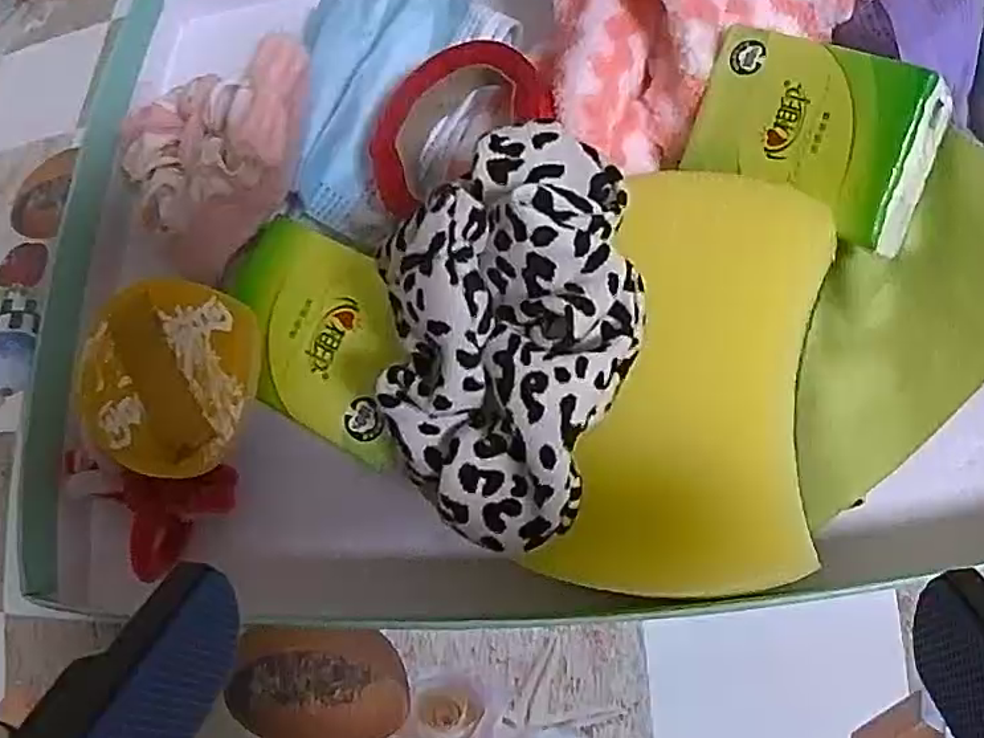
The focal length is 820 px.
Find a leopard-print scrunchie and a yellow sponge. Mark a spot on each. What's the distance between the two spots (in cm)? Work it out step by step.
Leopard-print scrunchie: at (513, 290), depth ≈ 16.0 cm
Yellow sponge: at (689, 464), depth ≈ 17.0 cm
Difference across the image ≈ 5.1 cm
Depth difference = 17.0 − 16.0 = 1.0 cm
Straight-line distance = √(difference across the image² + depth difference²) = √(5.1² + 1.0²) = 5.2 cm
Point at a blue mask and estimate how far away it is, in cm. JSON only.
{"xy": [366, 40], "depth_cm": 24.3}
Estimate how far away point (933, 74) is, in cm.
17.5
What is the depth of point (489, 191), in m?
0.178
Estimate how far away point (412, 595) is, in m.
0.199
